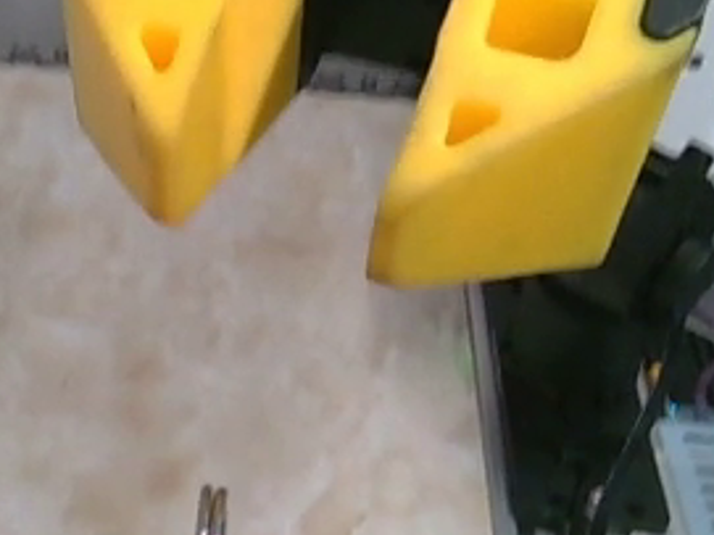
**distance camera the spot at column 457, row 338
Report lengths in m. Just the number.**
0.575

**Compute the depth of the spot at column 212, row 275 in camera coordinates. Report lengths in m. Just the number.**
0.584

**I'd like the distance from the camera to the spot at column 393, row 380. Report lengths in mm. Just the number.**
545

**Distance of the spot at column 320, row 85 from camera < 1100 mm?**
yep

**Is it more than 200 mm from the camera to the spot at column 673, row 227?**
yep

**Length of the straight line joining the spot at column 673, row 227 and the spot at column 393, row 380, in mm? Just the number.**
165

